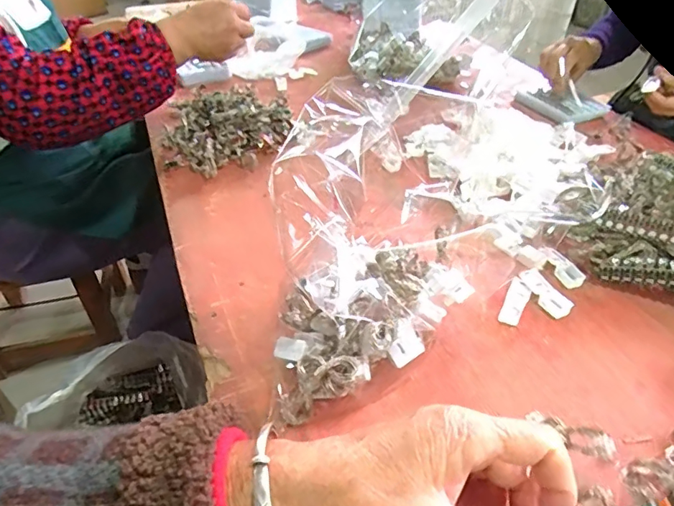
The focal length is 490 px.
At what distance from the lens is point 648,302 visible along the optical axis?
473mm

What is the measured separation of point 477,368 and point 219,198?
37.4 cm

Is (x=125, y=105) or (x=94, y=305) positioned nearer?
(x=125, y=105)

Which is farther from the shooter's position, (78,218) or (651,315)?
(78,218)

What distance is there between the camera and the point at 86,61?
598 mm

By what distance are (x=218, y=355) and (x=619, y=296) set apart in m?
0.388

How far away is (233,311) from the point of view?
0.457m

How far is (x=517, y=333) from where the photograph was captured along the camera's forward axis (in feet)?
1.436

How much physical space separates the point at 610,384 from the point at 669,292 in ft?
0.502

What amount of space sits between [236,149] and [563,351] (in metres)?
0.482

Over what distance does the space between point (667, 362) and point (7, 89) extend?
29.63 inches

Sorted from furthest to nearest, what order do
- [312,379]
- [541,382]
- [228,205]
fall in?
[228,205]
[541,382]
[312,379]

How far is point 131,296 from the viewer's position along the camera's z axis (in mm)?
1256

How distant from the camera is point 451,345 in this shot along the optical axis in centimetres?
42.6

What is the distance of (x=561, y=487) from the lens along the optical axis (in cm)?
21.2

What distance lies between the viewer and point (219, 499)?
20.8 centimetres

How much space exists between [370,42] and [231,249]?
1.870 feet

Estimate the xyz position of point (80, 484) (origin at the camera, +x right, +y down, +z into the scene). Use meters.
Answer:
(-0.114, 0.103, 0.217)

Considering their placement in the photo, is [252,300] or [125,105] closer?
[252,300]

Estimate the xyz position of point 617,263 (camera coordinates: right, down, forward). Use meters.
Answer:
(0.277, 0.010, 0.480)

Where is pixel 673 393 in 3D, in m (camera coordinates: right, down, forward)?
(0.268, 0.112, 0.387)

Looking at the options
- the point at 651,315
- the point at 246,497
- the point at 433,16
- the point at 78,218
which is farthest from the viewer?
the point at 433,16

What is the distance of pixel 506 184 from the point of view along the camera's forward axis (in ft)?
1.960
